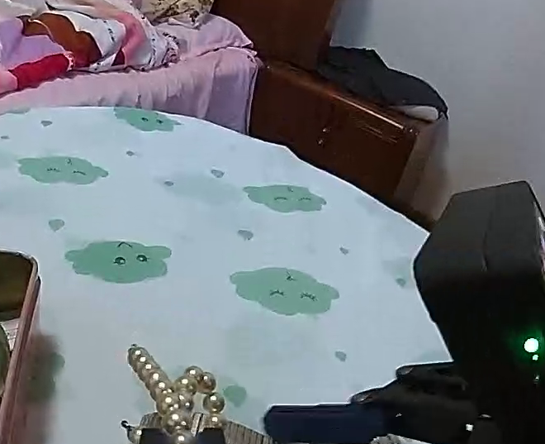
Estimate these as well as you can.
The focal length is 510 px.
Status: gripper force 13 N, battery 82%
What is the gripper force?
13 N
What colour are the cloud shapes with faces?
green
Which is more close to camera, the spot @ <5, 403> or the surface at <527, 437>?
surface at <527, 437>
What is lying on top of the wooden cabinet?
a dark cloth
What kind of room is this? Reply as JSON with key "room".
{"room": "bedroom"}
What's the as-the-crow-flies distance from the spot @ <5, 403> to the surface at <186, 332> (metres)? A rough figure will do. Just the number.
0.13
